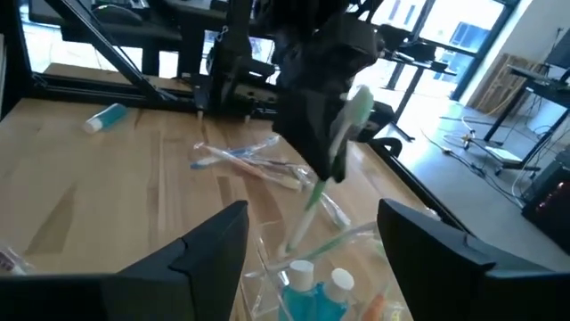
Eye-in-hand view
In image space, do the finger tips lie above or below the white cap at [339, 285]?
above
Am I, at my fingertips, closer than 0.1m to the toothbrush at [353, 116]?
no
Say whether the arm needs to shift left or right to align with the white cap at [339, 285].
right
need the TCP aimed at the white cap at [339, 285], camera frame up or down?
down
